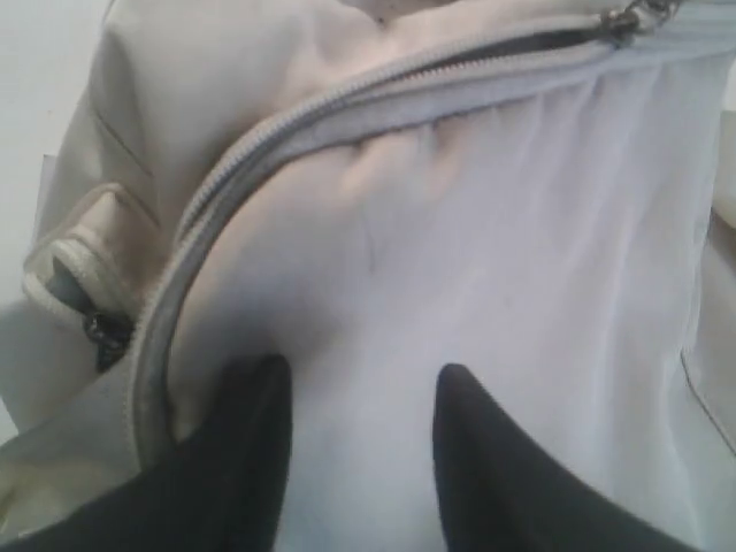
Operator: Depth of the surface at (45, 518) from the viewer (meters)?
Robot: 0.179 m
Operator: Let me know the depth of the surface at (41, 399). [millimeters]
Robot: 153 mm
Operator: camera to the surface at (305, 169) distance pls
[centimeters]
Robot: 11.9 cm
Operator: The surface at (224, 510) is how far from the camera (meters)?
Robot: 0.067 m
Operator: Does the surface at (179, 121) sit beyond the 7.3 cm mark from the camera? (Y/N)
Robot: Y
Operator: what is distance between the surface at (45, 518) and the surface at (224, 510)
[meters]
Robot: 0.151 m
